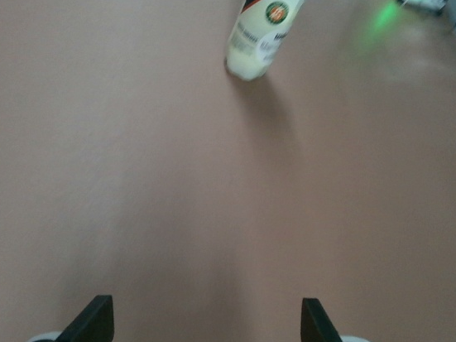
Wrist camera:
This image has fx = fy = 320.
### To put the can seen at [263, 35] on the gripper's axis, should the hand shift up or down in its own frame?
up

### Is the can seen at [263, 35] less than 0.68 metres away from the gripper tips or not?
yes

